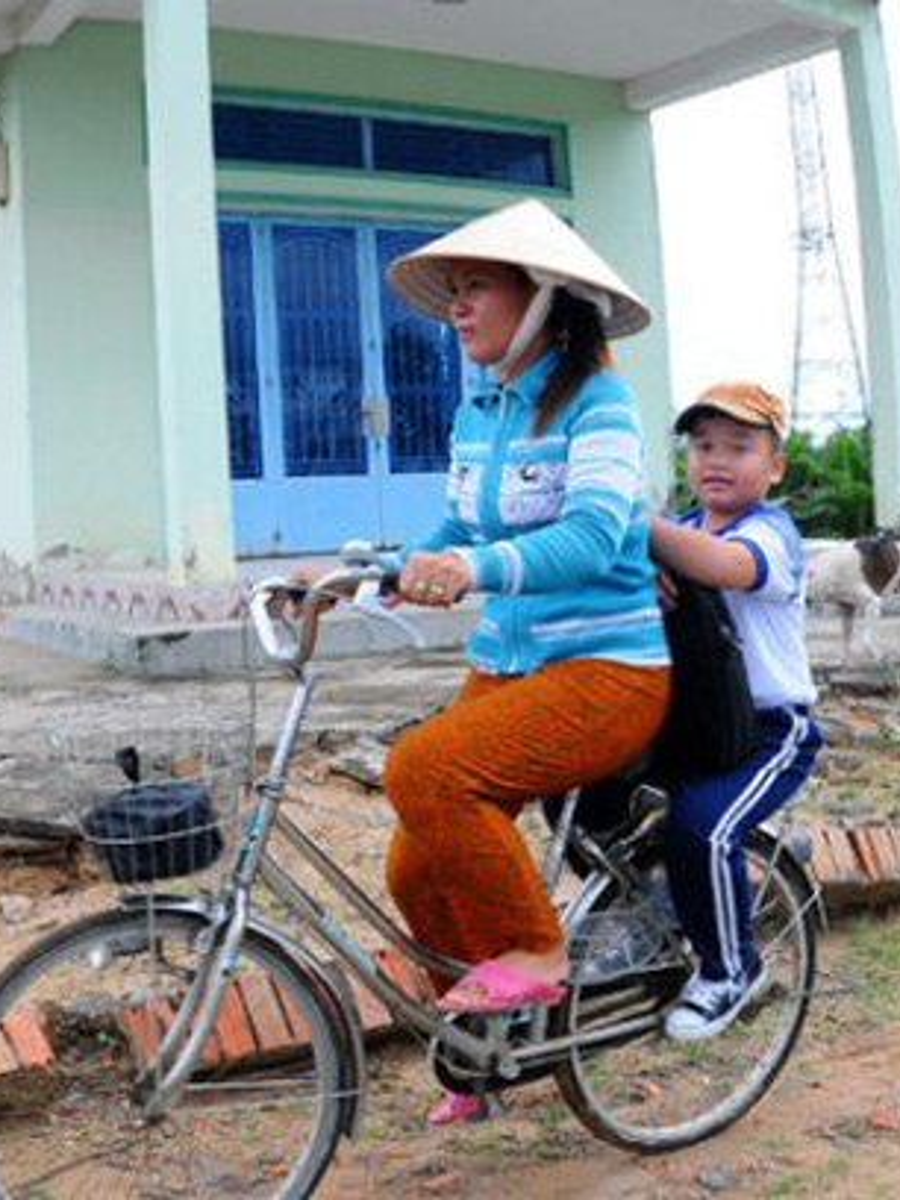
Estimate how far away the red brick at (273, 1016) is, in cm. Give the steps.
Edge pixels: (260, 970), (285, 1050)
Physical size ≈ 14.3 cm
Apparent size = √((285 − 260)² + (1050 − 970)²) = 84 px
Focal length ≈ 1350 px
Depth = focal length × physical size ÷ apparent size = 1350 × 14.3 ÷ 84 = 229.8 cm
